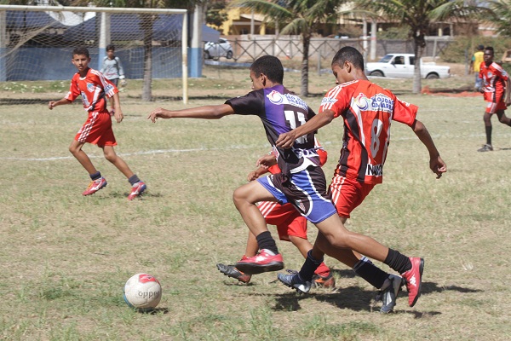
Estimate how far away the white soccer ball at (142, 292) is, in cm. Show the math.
Opposite edges: (123, 292), (161, 292)
Physical span ≈ 26.8 cm
Span in pixels = 161 − 123 = 38 px
Focal length ≈ 780 px
Distance = focal length × physical span ÷ span in pixels = 780 × 26.8 ÷ 38 = 550.1 cm
